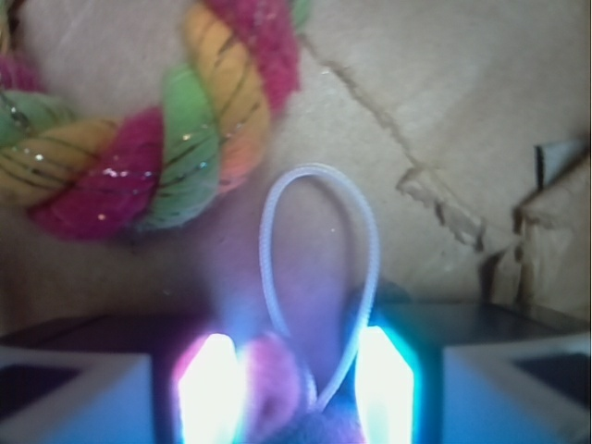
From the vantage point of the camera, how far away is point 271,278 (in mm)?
61

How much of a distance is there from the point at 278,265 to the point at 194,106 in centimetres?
3.3

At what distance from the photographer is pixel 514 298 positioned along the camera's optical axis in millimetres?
64

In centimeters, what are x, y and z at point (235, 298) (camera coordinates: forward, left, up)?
(6.1, 0.9, -1.4)

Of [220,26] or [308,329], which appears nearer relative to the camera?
[220,26]

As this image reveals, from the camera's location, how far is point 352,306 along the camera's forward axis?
0.208ft

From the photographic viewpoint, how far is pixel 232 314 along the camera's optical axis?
2.42 inches

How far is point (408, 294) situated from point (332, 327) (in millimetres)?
18

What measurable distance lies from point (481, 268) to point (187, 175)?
6.2 centimetres

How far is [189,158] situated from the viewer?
0.042m

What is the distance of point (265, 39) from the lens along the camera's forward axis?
40 millimetres

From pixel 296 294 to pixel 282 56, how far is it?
43mm

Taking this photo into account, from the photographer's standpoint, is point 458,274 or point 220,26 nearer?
point 220,26

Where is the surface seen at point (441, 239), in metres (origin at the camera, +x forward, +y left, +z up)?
(0.062, -0.033, -0.003)

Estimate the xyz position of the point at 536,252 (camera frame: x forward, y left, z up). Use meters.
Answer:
(0.061, -0.055, -0.006)

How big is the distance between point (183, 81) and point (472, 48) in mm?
53

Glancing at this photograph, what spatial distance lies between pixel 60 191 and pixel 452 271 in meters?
0.072

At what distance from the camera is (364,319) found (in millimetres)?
64

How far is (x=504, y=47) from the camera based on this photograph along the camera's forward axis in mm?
55

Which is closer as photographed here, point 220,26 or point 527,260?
point 220,26

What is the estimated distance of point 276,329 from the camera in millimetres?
63
